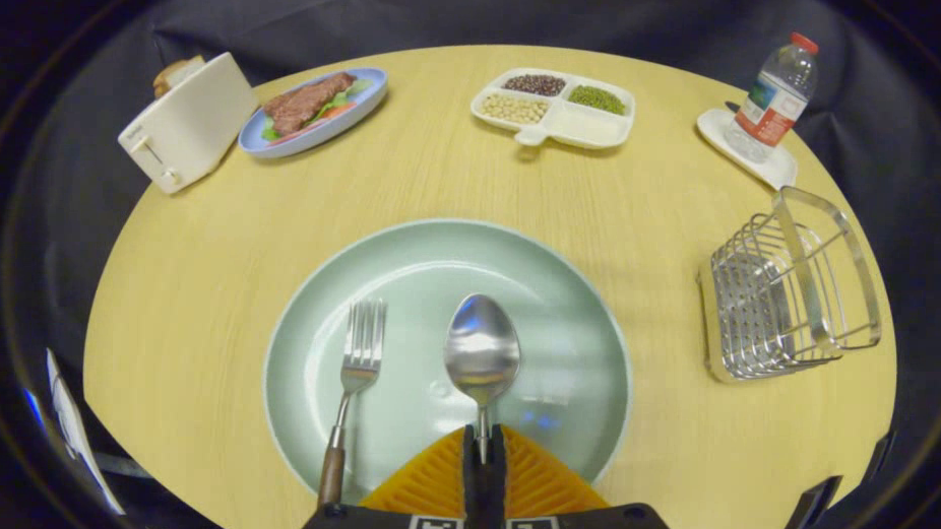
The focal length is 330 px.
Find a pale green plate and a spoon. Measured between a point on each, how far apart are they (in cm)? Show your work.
Pale green plate: pixel (567, 293), depth ≈ 18.2 cm
Spoon: pixel (481, 353), depth ≈ 16.3 cm
Offset across the image ≈ 5.9 cm
Depth offset = 18.2 − 16.3 = 1.9 cm
Straight-line distance = √(offset across the image² + depth offset²) = √(5.9² + 1.9²) = 6.2 cm
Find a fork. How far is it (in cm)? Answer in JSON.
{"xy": [353, 380], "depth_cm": 16.6}
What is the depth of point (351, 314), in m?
0.186
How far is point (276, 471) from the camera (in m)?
0.138
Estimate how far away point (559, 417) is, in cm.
15.8
